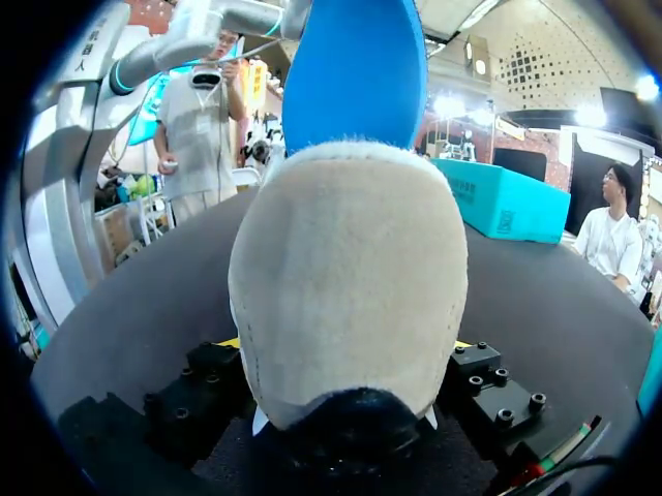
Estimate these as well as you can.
**What's the length of the vector from the point at (342, 293) to the point at (223, 168), in inches?**
~40.1 in

**From where the camera sits, does the point at (493, 238) lie nearer than the point at (223, 168)? True or false?**
True

**Distance to the point at (264, 87) exceeds distance to the point at (342, 293) by how much, in inches?**
~153.5 in

**Is the point at (172, 259) nearer to the camera than the point at (479, 122), or the other way round?**
The point at (172, 259)

**i need the depth for the point at (525, 206)
Answer in inches.**
~12.9 in

**How far is the point at (493, 238) away from the point at (525, 206), in inches?**
~4.3 in

**How far is the point at (172, 259) located from the point at (479, 122), in inches?**
~267.5 in

